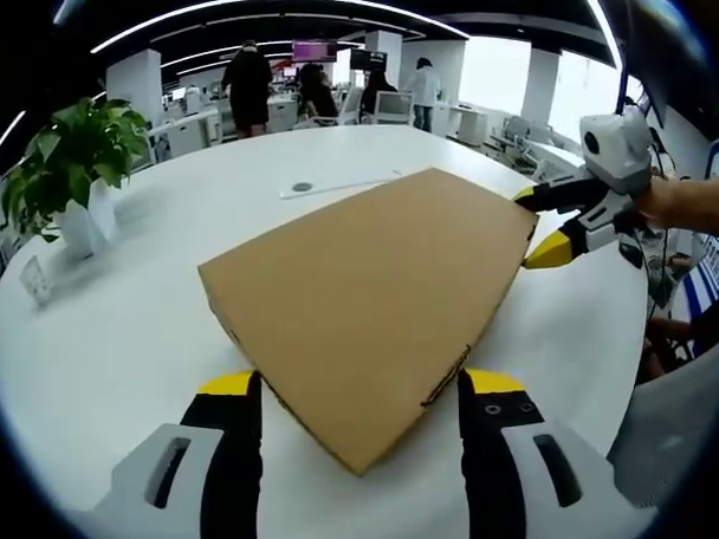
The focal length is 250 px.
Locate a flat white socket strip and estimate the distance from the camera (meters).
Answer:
(331,187), 0.447 meters

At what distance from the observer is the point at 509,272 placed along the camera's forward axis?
0.153 m

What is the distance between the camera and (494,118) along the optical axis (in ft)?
12.670

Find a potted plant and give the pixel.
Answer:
(70, 166)

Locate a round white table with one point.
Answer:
(118,337)

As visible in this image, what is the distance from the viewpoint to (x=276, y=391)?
0.093 m

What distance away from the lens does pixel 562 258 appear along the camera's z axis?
16.2 cm

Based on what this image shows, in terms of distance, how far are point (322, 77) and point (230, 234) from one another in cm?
266.5

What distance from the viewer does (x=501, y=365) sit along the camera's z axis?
19.7cm

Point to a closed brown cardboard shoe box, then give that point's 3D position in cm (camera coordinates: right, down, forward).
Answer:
(367, 297), at (0.4, 1.5, 13.1)

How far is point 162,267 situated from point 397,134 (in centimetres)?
89.1

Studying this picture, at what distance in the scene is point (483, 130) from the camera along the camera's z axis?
12.755 ft

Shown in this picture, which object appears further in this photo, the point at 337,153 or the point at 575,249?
the point at 337,153

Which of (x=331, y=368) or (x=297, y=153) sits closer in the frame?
(x=331, y=368)

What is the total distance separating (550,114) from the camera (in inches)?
113.25

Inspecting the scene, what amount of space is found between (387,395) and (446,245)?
11.4cm

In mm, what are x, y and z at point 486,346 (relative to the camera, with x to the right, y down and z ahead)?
(123, 76, 213)

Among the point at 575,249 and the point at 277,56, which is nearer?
the point at 575,249

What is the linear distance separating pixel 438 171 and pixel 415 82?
356.8cm

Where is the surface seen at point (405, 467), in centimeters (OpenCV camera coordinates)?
(3.2, 14.2, 13.5)

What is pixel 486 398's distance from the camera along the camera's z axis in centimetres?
7.8
